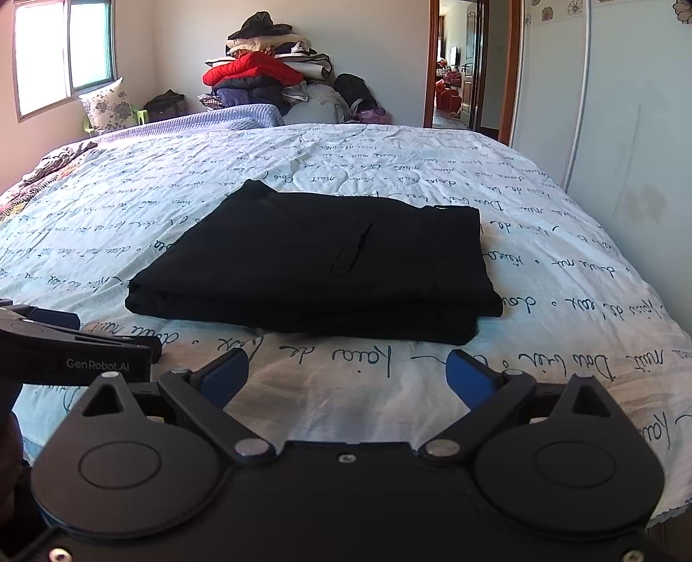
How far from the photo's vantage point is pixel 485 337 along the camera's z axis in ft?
0.673

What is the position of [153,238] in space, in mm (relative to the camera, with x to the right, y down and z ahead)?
(-227, -52, 327)

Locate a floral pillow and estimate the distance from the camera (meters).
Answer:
(106, 106), 1.698 meters

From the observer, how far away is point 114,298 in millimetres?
238

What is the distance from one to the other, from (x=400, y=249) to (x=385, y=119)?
2.422 metres

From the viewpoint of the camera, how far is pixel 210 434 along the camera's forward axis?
5.9 centimetres

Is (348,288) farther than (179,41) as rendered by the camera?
No

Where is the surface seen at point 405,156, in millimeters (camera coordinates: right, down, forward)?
(104, -231, 554)

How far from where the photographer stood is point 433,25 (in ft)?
6.297

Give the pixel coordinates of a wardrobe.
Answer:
(627,108)

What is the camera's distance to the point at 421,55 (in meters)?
2.100

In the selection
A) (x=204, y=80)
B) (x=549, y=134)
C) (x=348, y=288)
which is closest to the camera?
(x=348, y=288)

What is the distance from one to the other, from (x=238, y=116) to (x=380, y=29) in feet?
5.591

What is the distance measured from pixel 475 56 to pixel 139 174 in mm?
4251

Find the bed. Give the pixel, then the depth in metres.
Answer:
(562, 277), 0.257 metres

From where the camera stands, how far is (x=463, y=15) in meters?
2.877

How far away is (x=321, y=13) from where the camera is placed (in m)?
1.958

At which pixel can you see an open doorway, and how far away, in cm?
[459, 65], 344.3 cm

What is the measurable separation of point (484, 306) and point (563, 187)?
3.128ft

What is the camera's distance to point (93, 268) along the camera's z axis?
28.1 centimetres

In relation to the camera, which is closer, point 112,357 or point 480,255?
point 112,357
